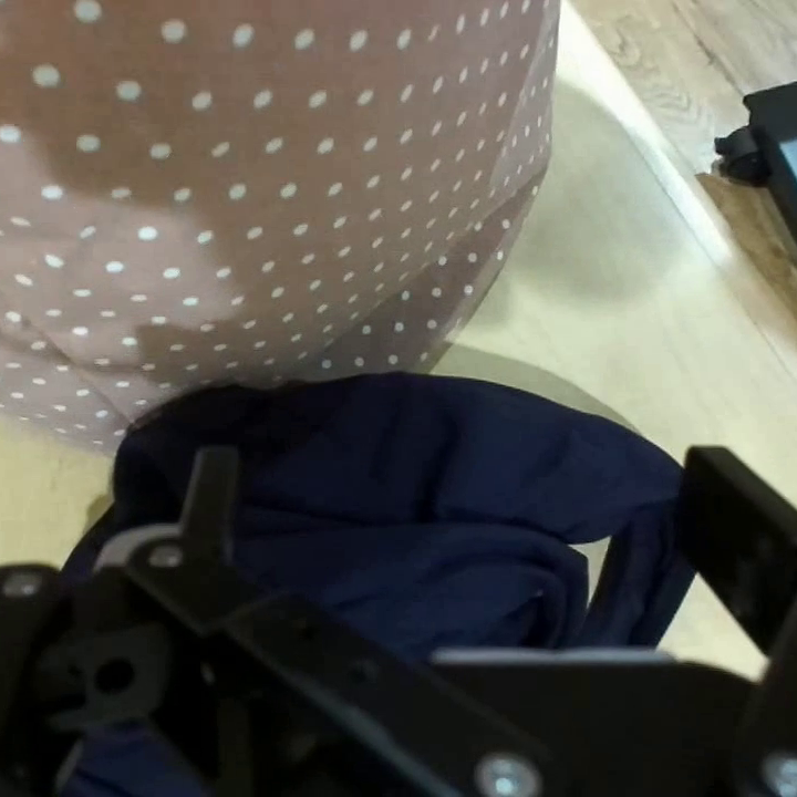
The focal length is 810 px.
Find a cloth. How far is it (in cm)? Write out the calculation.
Pixel: (432, 483)
Opposite edges: (124, 444), (690, 579)
Span in pixels = sqrt((690 - 124)^2 + (579 - 444)^2) = 582 px
Real span ≈ 24.2 cm
Distance = focal length * real span / span in pixels = 810 * 24.2 / 582 = 33.7 cm
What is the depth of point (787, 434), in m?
0.38
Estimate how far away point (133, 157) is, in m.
0.19
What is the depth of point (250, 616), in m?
0.10
